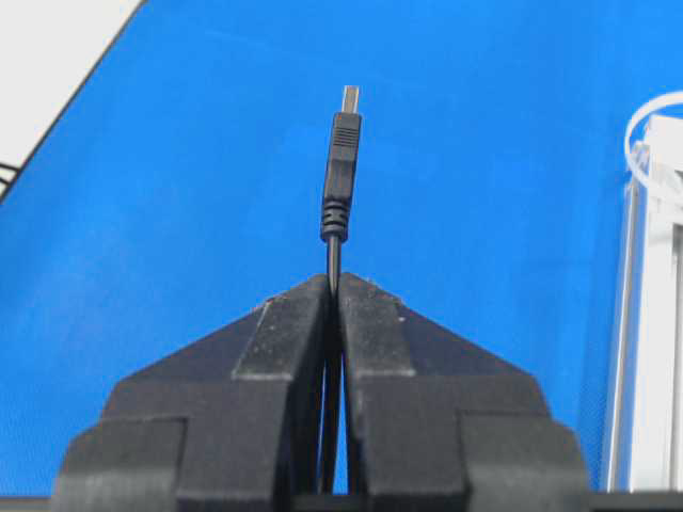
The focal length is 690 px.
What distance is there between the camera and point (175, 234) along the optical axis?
0.300 meters

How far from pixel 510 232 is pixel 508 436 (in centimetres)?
24.0

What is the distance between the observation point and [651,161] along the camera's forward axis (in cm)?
29.0

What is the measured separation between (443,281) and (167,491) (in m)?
0.232

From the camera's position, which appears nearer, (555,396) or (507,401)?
(507,401)

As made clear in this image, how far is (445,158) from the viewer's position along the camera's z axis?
32.7 cm

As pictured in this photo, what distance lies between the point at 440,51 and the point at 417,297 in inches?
5.99

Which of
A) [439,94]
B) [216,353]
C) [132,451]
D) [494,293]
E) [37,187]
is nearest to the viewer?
[132,451]

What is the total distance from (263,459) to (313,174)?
0.846 feet

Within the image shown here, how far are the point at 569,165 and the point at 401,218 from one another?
0.086 m

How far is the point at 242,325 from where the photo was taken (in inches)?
4.36

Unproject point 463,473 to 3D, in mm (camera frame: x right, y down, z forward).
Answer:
(13, 21, 69)

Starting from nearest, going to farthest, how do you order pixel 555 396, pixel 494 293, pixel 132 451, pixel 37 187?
pixel 132 451 < pixel 555 396 < pixel 494 293 < pixel 37 187

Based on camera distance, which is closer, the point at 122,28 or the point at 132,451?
the point at 132,451

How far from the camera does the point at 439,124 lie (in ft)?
1.109

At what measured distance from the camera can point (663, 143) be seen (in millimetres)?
298

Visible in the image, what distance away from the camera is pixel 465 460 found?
70mm

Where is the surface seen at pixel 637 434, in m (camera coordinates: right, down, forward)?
(0.100, 0.056, 0.231)

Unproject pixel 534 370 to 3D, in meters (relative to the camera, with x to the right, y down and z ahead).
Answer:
(0.076, 0.040, 0.267)

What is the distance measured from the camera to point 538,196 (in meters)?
0.315

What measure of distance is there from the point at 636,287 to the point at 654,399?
46 millimetres

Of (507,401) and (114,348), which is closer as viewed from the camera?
(507,401)

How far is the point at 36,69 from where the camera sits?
35.6 centimetres
